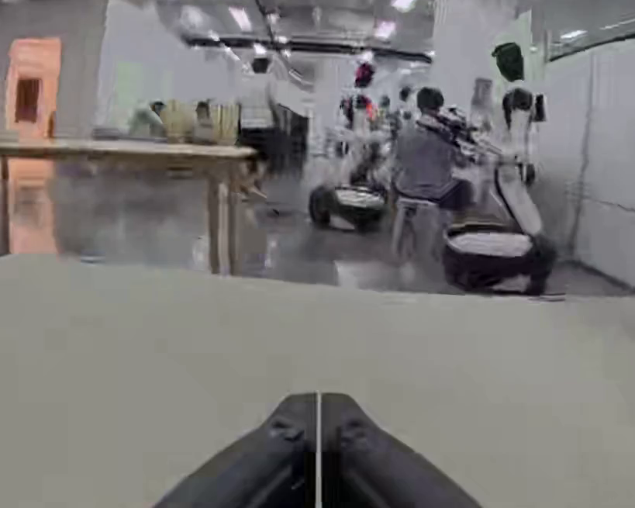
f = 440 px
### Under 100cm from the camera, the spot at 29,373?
yep

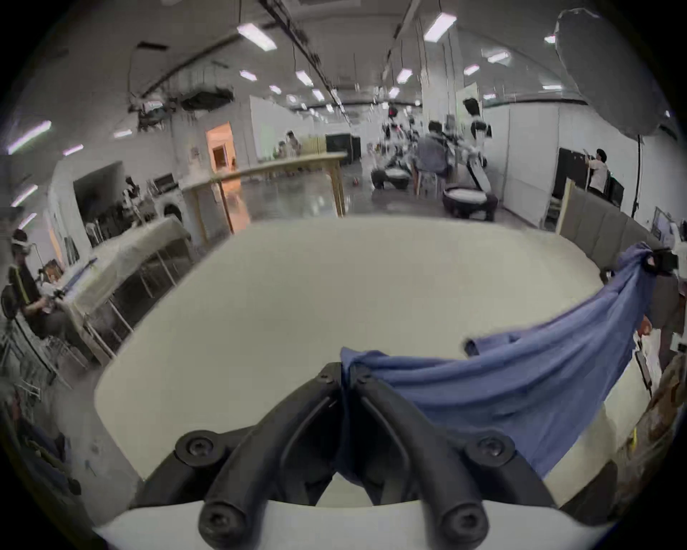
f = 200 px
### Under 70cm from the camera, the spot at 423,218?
nope

